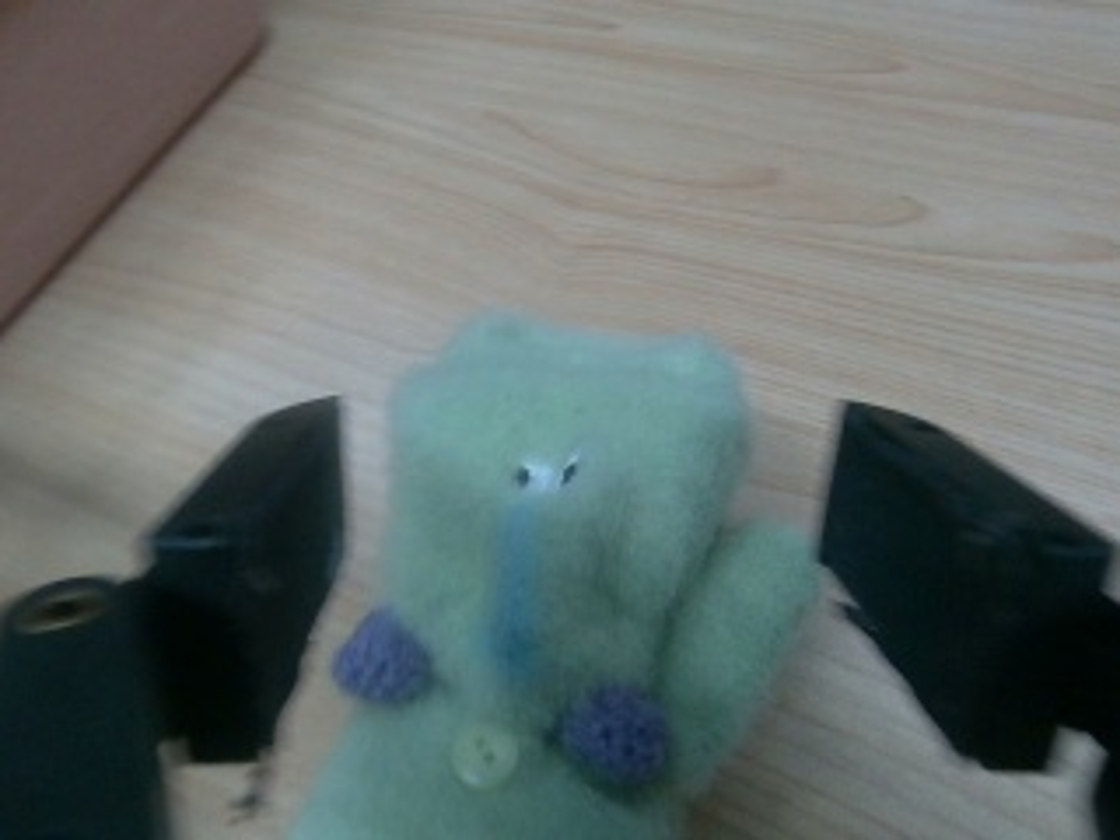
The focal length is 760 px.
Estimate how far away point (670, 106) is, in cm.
25.1
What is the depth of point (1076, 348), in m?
0.188
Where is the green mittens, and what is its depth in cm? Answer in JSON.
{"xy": [565, 526], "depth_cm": 12.6}
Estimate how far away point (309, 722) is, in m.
0.164
